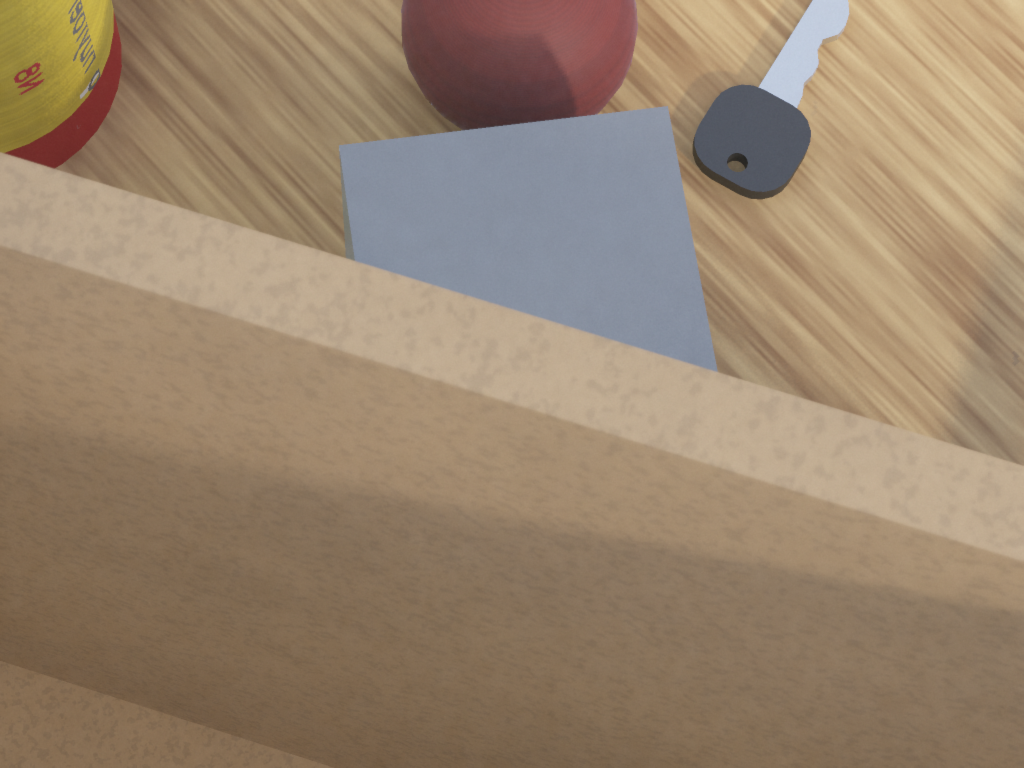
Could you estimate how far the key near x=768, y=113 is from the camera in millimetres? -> 477 mm
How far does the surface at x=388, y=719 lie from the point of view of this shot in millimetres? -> 378 mm
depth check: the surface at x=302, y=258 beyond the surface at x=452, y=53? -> Nope
